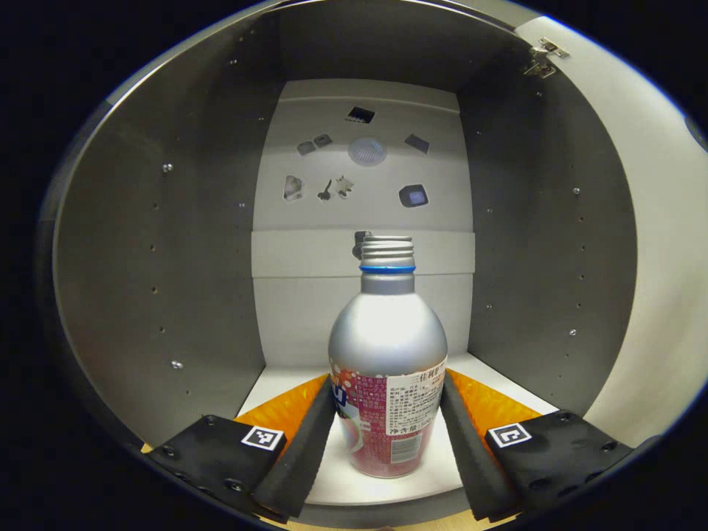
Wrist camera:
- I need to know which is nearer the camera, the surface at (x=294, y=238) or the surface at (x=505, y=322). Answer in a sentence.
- The nearer one is the surface at (x=505, y=322).
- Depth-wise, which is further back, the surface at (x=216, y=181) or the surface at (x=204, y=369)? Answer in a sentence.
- The surface at (x=216, y=181) is further.
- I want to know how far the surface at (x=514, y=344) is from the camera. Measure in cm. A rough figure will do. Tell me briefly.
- Somewhere near 24 centimeters.
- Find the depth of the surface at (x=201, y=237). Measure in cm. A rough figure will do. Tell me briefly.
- Close to 19 centimeters.
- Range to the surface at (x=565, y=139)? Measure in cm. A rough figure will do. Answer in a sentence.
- The surface at (x=565, y=139) sits about 13 centimeters away.
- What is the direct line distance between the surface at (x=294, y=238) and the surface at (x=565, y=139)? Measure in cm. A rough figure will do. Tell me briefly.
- 38 centimeters or so.
